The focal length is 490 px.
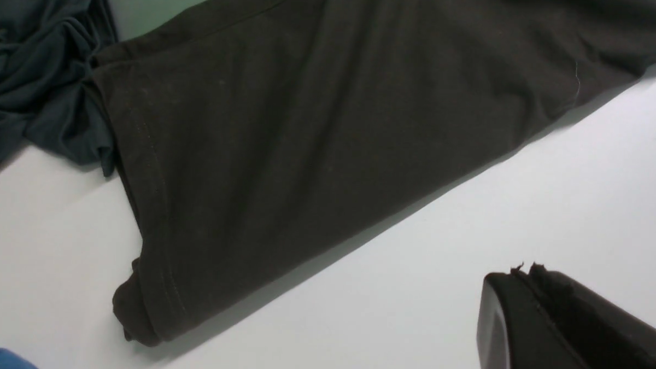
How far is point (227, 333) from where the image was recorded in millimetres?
334

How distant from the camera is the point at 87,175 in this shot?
1.262 feet

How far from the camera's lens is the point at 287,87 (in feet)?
1.320

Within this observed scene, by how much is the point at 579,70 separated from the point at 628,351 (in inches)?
13.20

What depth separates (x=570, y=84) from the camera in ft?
1.207

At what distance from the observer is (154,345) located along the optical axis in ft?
1.066

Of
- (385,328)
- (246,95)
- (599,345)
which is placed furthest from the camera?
(246,95)

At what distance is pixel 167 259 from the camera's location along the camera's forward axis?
1.130 ft

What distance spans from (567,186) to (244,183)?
23.6cm

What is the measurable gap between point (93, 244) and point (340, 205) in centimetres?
18.2

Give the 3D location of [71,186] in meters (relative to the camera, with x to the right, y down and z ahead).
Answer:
(-0.196, 0.002, 0.382)

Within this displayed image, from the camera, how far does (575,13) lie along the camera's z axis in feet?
1.253

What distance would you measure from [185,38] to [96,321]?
0.236m

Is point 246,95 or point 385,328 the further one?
point 246,95

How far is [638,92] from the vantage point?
1.239ft

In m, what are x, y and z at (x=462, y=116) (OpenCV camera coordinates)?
(0.104, -0.053, 0.381)

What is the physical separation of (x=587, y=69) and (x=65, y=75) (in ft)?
1.318

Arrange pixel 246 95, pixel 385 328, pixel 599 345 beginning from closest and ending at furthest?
1. pixel 599 345
2. pixel 385 328
3. pixel 246 95

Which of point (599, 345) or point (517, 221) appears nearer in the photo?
point (599, 345)

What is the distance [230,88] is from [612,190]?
11.77 inches

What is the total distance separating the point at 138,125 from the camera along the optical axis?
1.286ft

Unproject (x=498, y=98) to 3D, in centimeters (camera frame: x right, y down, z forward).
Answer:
(13.2, -6.7, 38.2)
